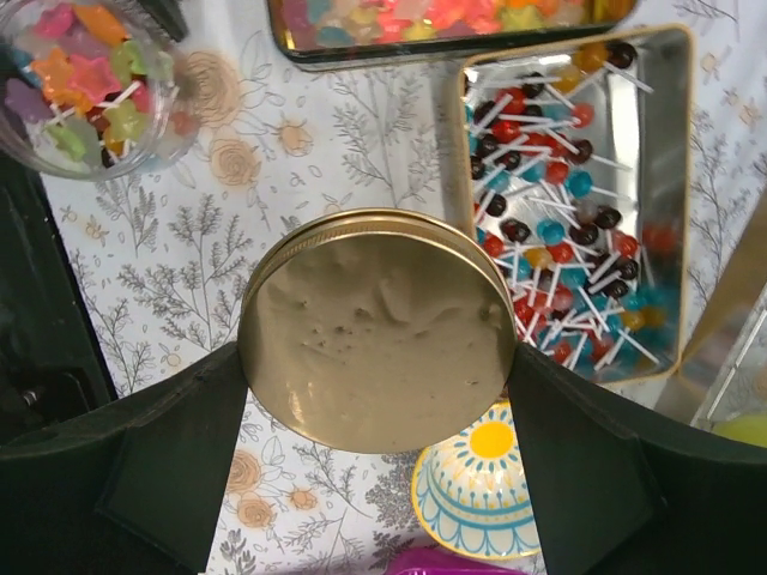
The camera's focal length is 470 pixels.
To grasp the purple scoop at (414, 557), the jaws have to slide right.
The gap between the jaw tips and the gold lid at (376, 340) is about 1.7 cm.
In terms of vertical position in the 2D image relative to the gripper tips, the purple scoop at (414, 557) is further down.
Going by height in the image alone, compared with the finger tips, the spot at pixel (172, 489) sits lower.
